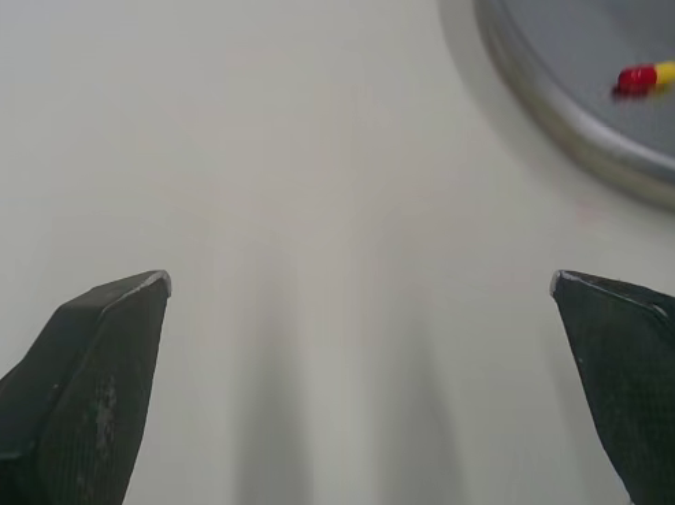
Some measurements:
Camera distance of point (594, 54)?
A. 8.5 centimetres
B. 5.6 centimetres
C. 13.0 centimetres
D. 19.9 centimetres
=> D.
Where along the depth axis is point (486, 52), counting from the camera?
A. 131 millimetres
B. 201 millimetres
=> B.
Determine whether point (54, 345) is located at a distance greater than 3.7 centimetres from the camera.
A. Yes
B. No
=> A.
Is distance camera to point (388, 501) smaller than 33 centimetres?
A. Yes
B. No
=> A.
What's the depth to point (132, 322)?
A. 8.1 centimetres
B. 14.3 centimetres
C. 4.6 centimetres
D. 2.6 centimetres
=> A.
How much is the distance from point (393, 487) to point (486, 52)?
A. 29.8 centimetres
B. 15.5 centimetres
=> B.
